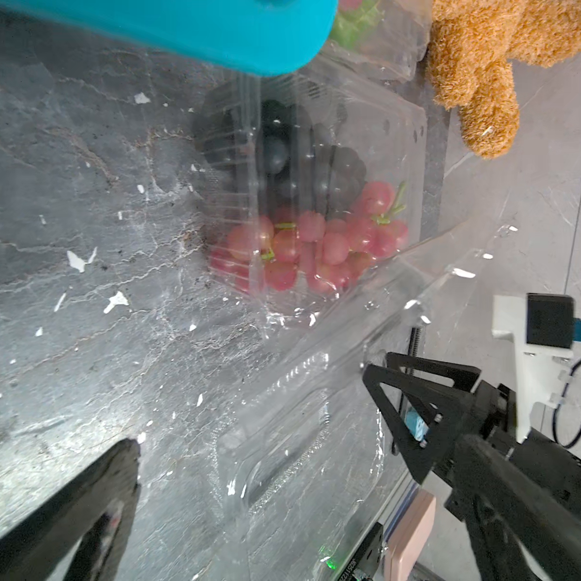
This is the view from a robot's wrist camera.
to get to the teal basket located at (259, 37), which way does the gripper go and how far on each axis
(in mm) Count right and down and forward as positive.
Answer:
(-8, -100, 21)
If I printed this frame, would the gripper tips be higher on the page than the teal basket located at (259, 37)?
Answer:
no
